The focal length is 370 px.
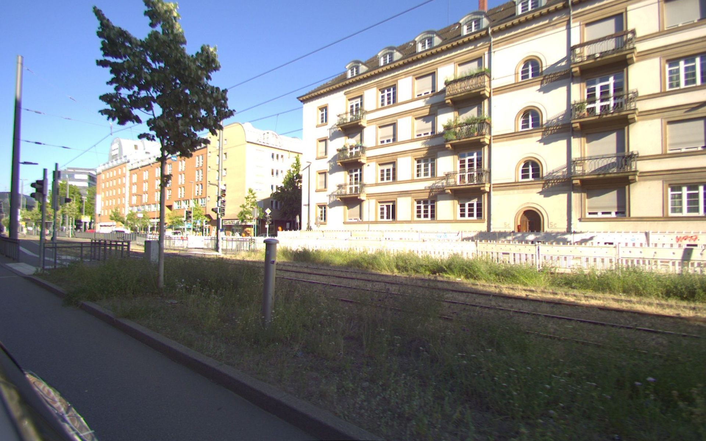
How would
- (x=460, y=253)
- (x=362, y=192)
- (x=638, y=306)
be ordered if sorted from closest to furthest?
(x=638, y=306) → (x=460, y=253) → (x=362, y=192)

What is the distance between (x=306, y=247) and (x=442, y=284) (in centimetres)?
1058

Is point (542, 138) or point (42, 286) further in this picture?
point (542, 138)

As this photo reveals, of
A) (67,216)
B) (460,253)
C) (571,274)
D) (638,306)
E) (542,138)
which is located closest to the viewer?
(638,306)

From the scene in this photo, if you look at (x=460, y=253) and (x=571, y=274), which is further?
(x=460, y=253)

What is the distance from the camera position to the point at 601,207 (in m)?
20.7

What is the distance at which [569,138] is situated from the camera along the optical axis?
21751mm

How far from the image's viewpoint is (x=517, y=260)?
42.4 feet

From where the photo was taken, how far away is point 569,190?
70.9 feet

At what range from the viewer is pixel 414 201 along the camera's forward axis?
94.4 feet

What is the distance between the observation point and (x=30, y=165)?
18.6 metres

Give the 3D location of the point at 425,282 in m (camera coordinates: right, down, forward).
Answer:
(2.45, 1.93, 11.46)

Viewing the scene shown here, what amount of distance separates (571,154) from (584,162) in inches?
48.8

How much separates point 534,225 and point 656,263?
1292cm

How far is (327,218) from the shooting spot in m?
35.2

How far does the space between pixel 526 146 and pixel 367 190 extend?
517 inches

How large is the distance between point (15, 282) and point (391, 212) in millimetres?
24165

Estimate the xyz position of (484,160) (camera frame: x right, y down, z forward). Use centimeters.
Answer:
(936, -394, 2504)

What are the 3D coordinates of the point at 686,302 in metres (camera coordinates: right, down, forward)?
(7.74, 1.85, 8.38)

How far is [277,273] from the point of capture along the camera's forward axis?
543 inches

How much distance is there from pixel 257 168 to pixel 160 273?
179ft

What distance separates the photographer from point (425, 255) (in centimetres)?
1478

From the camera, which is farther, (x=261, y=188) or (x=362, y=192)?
(x=261, y=188)
